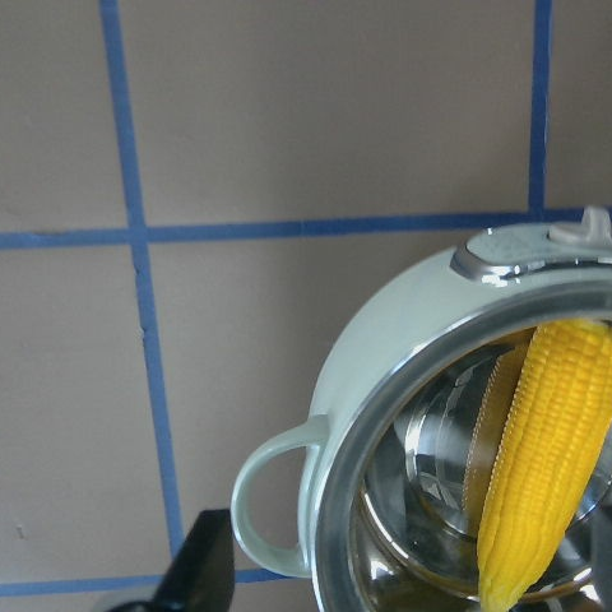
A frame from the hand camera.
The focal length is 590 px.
Q: What's the left/right, up/down, in/out move that gets the jaws onto the yellow corn near (578, 360)? Reply in plain English.
A: 91 mm right, 19 mm up and 125 mm forward to reach the yellow corn near (578, 360).
